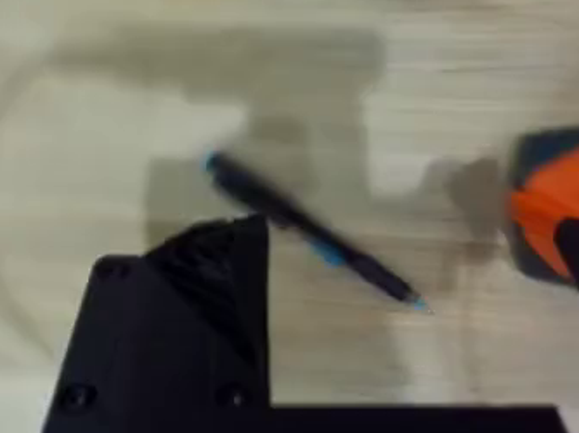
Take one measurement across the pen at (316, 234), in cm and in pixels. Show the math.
Real size ≈ 14.5 cm
Edge pixels: (206, 161), (427, 308)
Apparent size = √((427 - 206)² + (308 - 161)²) = 265 px
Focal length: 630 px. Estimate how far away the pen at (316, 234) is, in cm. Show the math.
Distance from the camera = focal length × real size / apparent size = 630 × 14.5 / 265 = 34.5 cm
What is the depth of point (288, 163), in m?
0.34
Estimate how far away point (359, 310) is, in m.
0.35
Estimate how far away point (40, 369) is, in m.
0.34
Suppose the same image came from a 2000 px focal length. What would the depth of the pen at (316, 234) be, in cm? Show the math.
Distance from the camera = focal length × real size / apparent size = 2000 × 14.5 / 265 = 109.4 cm
